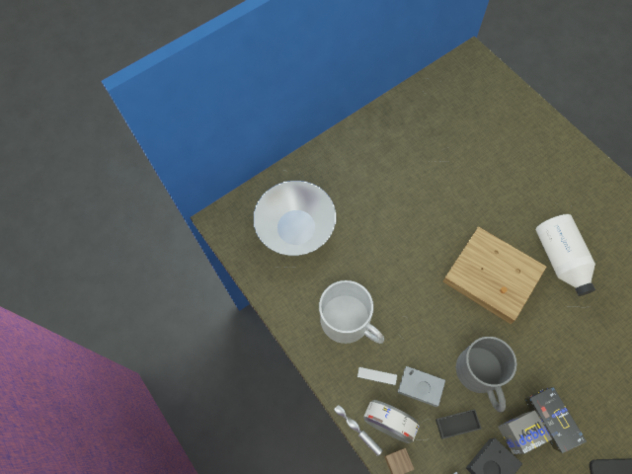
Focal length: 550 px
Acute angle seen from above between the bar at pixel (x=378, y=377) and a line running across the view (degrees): 12
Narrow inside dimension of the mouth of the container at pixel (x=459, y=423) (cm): 2.8
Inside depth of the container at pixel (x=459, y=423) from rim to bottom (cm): 1.4
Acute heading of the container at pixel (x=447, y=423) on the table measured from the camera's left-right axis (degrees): 13
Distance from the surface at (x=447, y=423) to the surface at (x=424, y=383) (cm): 7.4
